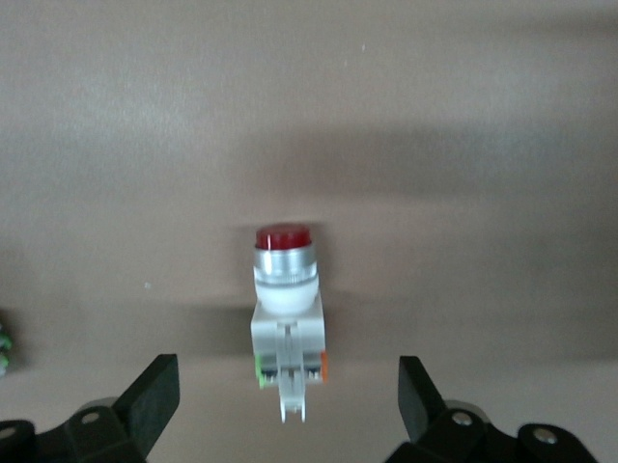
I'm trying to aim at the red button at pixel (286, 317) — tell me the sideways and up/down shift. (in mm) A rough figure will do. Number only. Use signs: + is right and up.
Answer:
0, 29
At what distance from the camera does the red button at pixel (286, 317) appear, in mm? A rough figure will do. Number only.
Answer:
156
